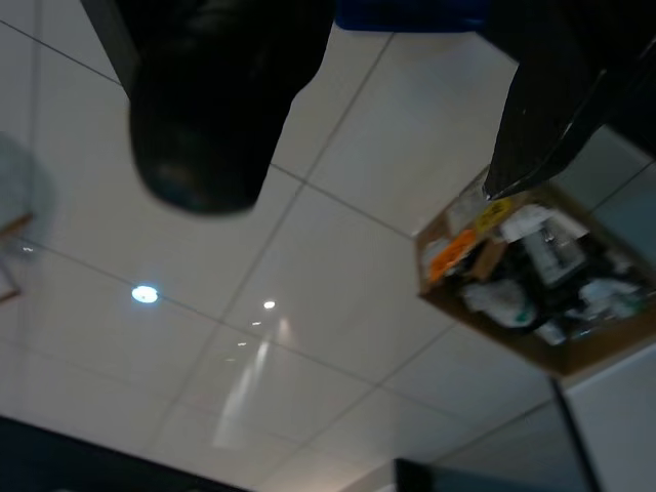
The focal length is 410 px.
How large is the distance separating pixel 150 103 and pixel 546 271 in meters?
0.580

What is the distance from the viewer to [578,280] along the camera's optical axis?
0.578 meters

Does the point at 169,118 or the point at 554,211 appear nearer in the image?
the point at 169,118

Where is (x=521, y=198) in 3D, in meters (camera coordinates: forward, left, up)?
(0.516, -0.245, 0.065)

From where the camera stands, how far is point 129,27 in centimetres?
7.6

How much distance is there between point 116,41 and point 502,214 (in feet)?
1.708

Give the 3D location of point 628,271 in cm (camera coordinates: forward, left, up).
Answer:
(60.4, -44.9, -3.2)

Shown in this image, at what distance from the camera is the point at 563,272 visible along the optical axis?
55.0 centimetres

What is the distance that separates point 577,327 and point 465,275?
0.753 feet

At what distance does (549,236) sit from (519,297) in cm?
9.6

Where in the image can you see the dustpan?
(410, 13)

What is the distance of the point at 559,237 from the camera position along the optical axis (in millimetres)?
560

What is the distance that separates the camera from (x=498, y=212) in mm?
539

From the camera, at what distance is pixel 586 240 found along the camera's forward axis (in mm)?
566

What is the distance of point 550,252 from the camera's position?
1.815ft

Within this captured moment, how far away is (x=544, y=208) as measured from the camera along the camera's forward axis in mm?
523
